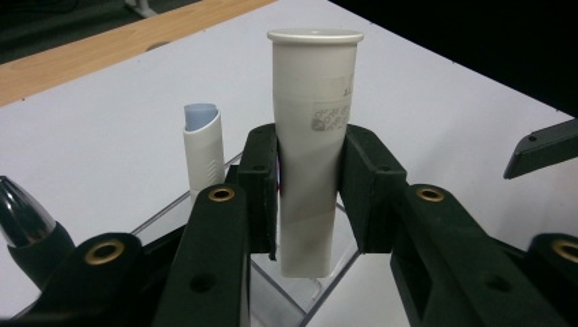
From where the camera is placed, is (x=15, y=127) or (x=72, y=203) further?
(x=15, y=127)

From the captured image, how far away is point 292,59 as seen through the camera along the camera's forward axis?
83 millimetres

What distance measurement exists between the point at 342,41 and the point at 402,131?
0.231 m

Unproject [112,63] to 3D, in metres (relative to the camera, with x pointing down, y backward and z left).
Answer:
(-0.116, -0.339, 0.204)

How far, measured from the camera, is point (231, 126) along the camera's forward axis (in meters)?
0.274

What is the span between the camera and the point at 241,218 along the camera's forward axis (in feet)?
0.216

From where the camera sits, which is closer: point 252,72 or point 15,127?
point 15,127

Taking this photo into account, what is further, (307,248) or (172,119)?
(172,119)

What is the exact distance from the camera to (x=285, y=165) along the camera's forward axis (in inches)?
4.04

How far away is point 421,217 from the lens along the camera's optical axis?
0.065m

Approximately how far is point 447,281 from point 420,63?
37.7 centimetres

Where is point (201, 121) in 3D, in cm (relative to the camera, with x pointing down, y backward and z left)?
(-1.3, -9.4, 2.8)

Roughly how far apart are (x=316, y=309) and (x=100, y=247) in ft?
0.506

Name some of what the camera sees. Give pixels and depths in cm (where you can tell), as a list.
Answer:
- white capped tube (314, 102): 8.7 cm
- clear plastic box (300, 292)

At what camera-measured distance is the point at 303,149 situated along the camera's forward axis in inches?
3.80

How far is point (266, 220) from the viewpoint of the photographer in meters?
0.080

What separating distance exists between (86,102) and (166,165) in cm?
11.1

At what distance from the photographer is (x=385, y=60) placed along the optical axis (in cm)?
36.8
